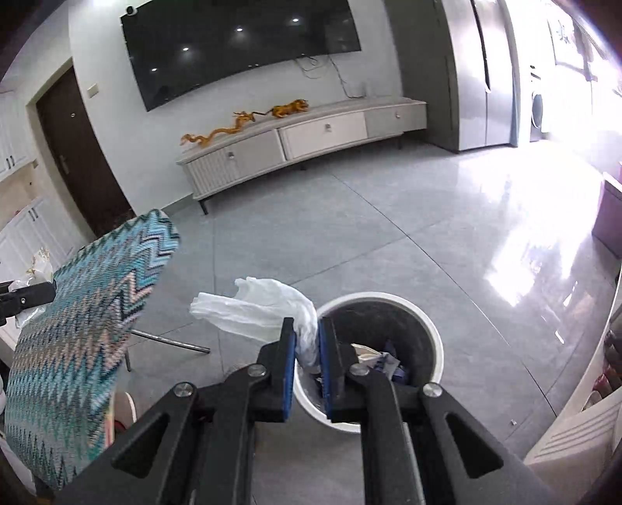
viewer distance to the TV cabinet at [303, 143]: 137.3 centimeters.
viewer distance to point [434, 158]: 138.2 centimeters.
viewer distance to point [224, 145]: 121.4 centimeters.
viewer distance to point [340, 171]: 144.7 centimeters.
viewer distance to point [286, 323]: 11.3 centimeters.
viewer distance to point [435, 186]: 111.7 centimeters.
